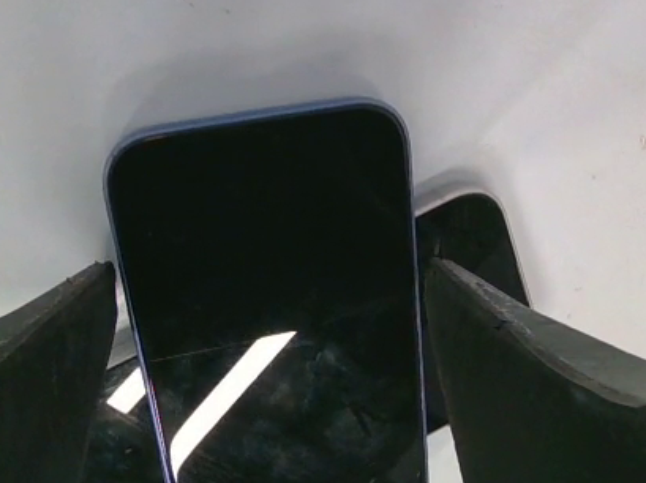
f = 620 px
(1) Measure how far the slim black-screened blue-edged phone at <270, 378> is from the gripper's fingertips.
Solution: 27mm
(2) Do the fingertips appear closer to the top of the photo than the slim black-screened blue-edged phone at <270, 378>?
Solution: yes
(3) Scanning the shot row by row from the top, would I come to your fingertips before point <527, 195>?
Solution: no
